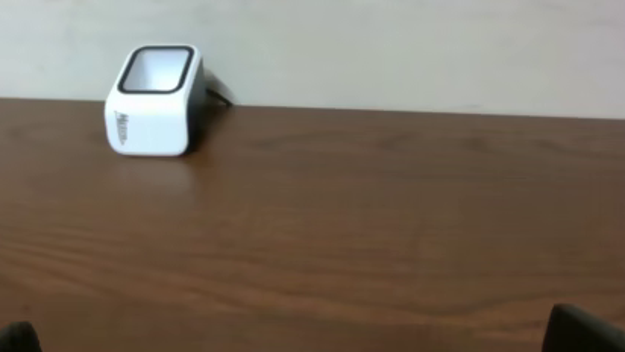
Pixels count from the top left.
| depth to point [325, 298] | 335 millimeters |
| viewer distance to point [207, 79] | 608 millimeters |
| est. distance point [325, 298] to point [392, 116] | 306 millimeters |
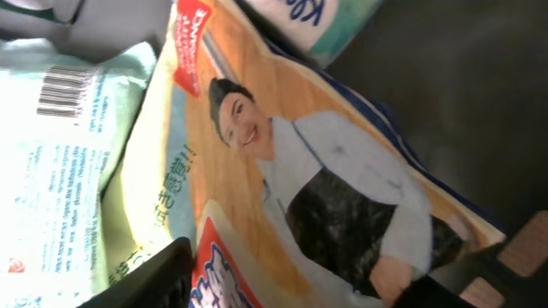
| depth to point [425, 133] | 121 millimeters |
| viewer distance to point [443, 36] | 113 millimeters |
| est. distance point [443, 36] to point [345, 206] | 94 millimeters |
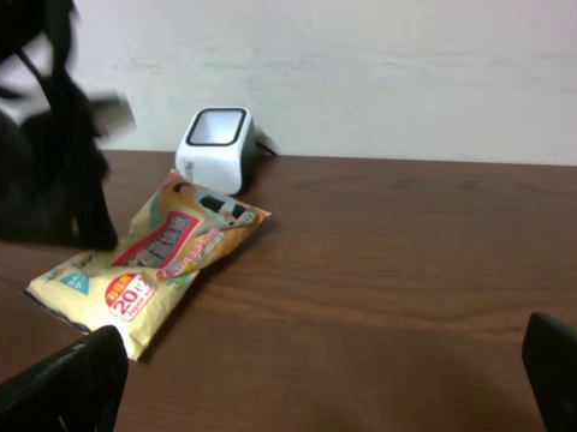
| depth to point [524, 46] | 464 millimeters |
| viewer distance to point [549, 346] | 82 millimeters |
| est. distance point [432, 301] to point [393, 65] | 335 millimeters |
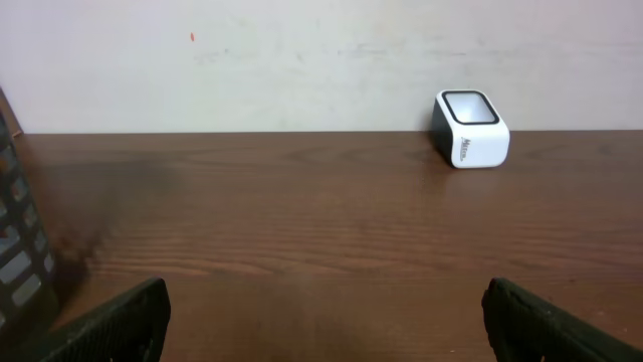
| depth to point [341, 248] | 348 millimeters |
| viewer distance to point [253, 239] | 361 millimeters |
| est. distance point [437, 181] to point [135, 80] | 526 millimeters |
